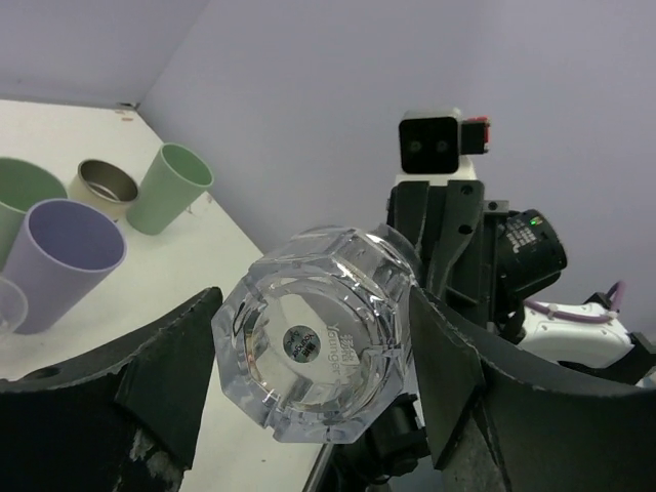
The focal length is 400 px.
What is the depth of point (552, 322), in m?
0.42
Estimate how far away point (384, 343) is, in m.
0.14
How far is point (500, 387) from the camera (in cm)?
6.4
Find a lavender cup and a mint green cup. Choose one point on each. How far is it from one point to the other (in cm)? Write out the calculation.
Lavender cup: at (67, 246), depth ≈ 40.7 cm
Mint green cup: at (178, 179), depth ≈ 55.2 cm
Gap across the image ≈ 11.1 cm
Depth gap = 55.2 - 40.7 = 14.5 cm
Straight-line distance = √(gap across the image² + depth gap²) = √(11.1² + 14.5²) = 18.3 cm
